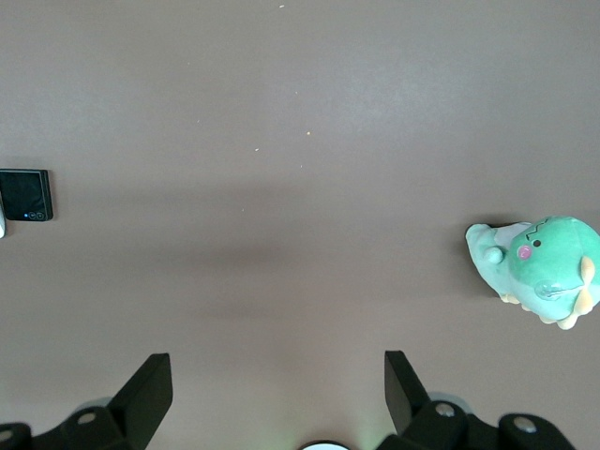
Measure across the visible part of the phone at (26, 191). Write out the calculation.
True size ≈ 8.3 cm
Edges: (26, 170), (26, 220)
Size in the image = 220 - 170 = 50 px
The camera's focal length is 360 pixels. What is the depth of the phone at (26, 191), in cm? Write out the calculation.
Distance = focal length * true size / size in the image = 360 * 8.3 / 50 = 59.8 cm
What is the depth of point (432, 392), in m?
0.642
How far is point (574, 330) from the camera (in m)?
0.603
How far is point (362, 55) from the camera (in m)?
0.520
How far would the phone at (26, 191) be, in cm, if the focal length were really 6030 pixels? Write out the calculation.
Distance = focal length * true size / size in the image = 6030 * 8.3 / 50 = 1001.0 cm
